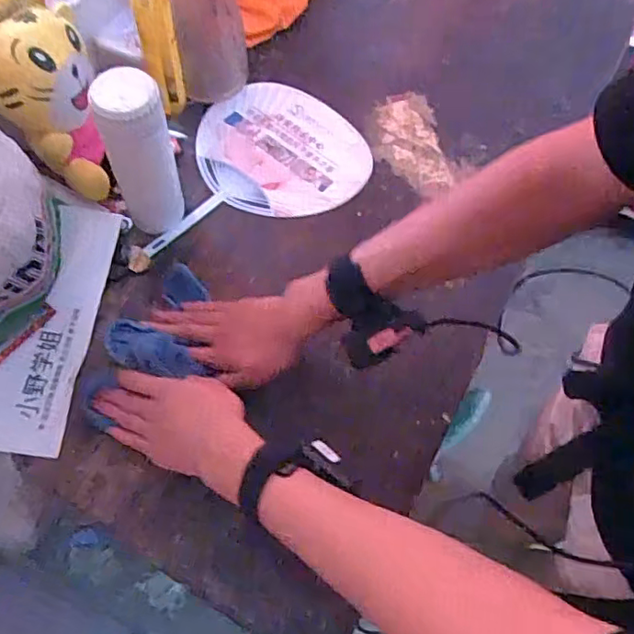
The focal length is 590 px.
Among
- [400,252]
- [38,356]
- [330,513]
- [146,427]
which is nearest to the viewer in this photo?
[330,513]

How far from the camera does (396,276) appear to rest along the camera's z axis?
18.58 inches

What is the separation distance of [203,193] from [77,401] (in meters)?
0.29

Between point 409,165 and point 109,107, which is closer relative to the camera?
point 109,107

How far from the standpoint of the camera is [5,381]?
57.6cm

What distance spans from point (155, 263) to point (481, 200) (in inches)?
14.59

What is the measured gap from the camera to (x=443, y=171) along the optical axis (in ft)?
2.35

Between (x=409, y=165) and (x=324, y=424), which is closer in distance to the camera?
(x=324, y=424)

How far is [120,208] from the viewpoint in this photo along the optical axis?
0.68 meters

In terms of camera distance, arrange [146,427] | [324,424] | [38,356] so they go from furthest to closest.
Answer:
[324,424] → [38,356] → [146,427]

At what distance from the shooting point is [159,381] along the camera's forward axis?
1.791 feet

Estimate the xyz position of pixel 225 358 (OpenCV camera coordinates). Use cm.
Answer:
(-8.8, 4.0, 56.6)

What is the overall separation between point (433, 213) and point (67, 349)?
1.290 ft

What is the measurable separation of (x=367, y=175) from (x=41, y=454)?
1.549 ft

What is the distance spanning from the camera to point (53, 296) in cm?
61.5

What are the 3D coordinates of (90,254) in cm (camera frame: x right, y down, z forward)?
(-24.8, -6.8, 63.5)

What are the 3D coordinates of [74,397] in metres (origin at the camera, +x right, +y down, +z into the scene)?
(-0.243, 0.081, 0.585)

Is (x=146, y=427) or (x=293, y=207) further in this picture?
(x=293, y=207)

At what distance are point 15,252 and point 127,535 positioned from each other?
0.880ft

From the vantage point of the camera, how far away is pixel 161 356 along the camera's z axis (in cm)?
56.3

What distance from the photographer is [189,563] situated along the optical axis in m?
0.53

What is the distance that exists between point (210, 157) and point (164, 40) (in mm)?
143

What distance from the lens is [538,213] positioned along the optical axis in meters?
0.42
